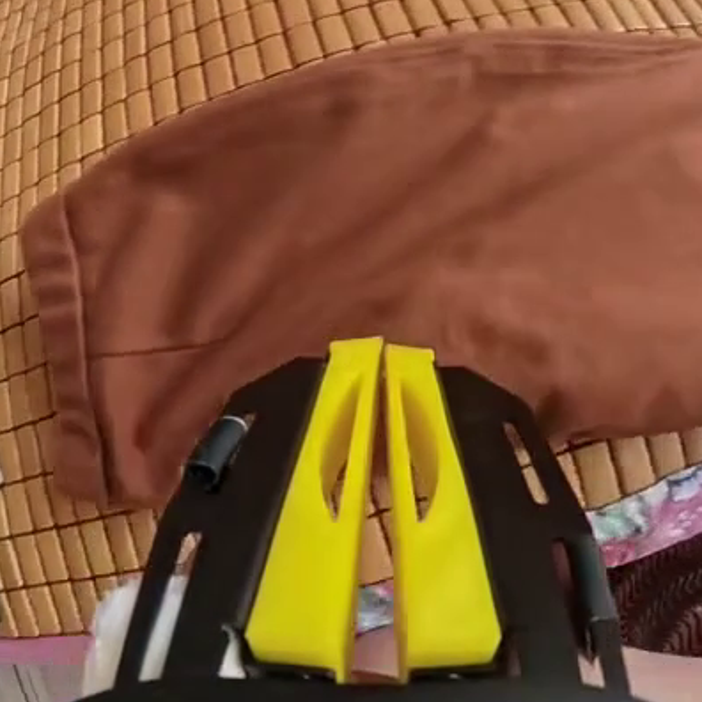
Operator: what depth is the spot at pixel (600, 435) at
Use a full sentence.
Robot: From where the picture was taken, the spot at pixel (600, 435) is about 24.2 centimeters away.
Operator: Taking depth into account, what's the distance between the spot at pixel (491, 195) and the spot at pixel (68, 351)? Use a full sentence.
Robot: Measured in 3D, the distance from the spot at pixel (491, 195) to the spot at pixel (68, 351) is 27.2 centimeters.
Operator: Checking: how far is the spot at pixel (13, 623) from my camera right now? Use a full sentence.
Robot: Along the camera's viewing axis, the spot at pixel (13, 623) is 29.4 centimeters out.
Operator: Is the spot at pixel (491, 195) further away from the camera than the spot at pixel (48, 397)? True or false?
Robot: false
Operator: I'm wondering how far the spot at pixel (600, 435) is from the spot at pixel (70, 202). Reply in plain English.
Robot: Straight-line distance, the spot at pixel (70, 202) to the spot at pixel (600, 435): 35.5 centimeters.
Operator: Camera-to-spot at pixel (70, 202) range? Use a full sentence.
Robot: The z-distance from the camera to the spot at pixel (70, 202) is 29.5 centimeters.
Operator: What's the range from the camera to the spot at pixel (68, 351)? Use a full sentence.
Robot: From the lens, the spot at pixel (68, 351) is about 29.0 centimeters away.
